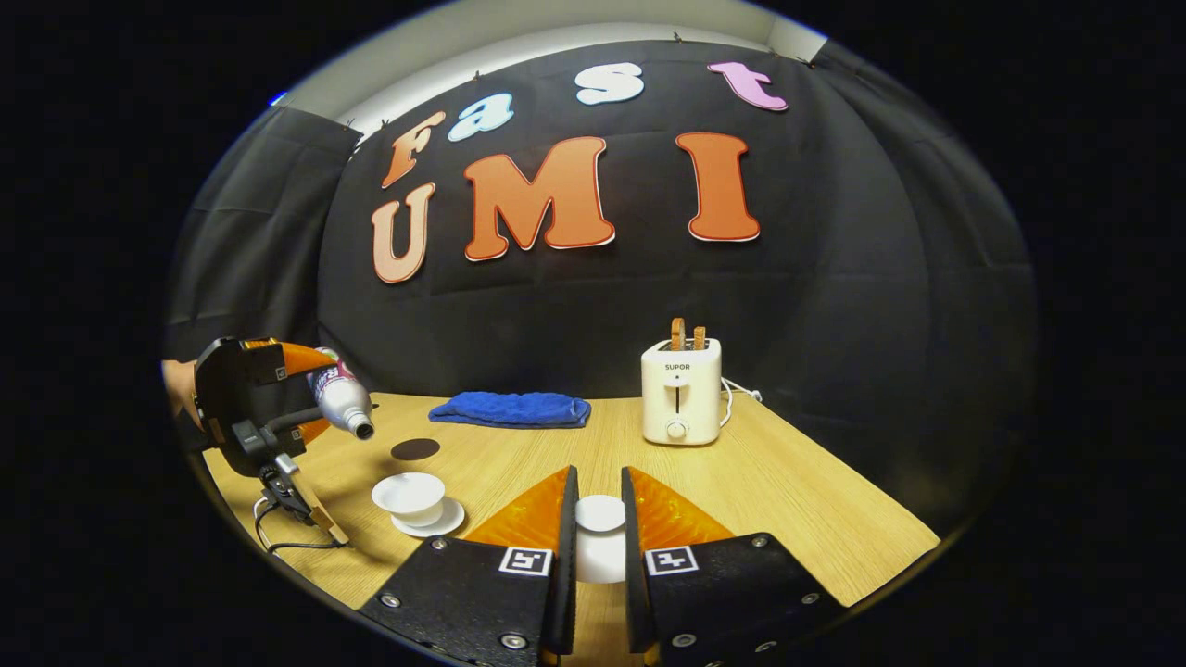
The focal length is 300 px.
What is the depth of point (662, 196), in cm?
55.3
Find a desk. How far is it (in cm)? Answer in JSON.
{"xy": [787, 500], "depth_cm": 22.8}
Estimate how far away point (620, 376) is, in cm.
68.9
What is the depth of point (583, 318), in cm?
66.4
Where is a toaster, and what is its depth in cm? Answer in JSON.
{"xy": [683, 391], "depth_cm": 40.4}
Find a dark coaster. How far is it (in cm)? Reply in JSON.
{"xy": [415, 449], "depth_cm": 44.7}
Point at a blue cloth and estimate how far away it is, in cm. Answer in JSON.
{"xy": [511, 409], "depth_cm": 61.0}
